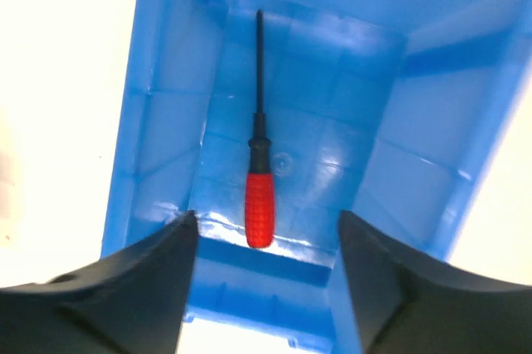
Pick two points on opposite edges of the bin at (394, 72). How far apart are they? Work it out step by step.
Physical size: about 14.9 cm
Opposite edges: (119, 129), (477, 179)
Size in the image = sqrt((477 - 119)^2 + (179 - 129)^2) = 361 px
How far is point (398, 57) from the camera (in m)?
0.231
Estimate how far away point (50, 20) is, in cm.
23.6
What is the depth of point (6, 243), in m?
0.274
